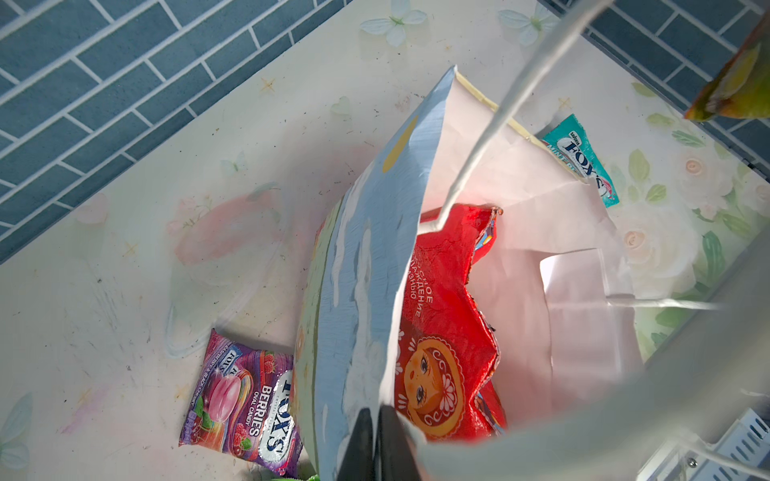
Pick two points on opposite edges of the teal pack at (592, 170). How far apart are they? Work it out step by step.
Real size ≈ 13.5 cm
Edges: (557, 126), (618, 201)
Size in pixels = √((618 - 557)² + (201 - 126)²) = 97 px
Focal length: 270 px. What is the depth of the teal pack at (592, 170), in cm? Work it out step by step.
Distance = focal length × real size / size in pixels = 270 × 13.5 / 97 = 37.6 cm
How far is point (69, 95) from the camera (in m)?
0.353
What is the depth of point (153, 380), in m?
0.374
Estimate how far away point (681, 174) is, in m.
0.404
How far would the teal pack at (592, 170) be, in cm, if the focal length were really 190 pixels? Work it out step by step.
Distance = focal length × real size / size in pixels = 190 × 13.5 / 97 = 26.4 cm
